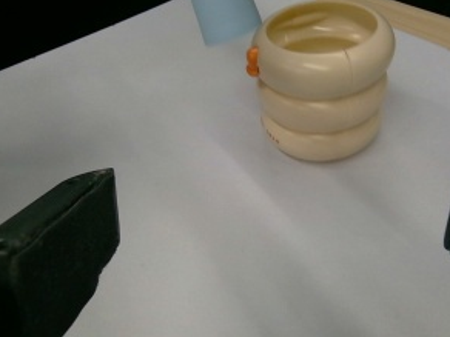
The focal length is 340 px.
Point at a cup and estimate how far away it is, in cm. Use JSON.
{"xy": [322, 77], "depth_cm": 21.5}
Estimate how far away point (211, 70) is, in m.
0.400
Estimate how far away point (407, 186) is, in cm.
25.4
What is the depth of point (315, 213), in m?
0.251
